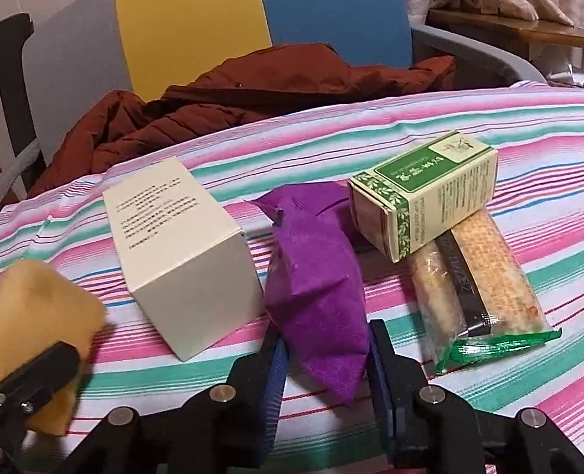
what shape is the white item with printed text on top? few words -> Rectangular box
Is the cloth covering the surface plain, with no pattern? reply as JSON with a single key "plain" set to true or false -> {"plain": false}
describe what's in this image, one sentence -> A black gripper holds or hovers at a crumpled purple item on a striped cloth, with a white box, a green and cream box, a clear-wrapped tan pack and a brownish-orange object around it, and dark red fabric behind.
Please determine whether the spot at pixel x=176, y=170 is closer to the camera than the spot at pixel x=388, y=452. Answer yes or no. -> No
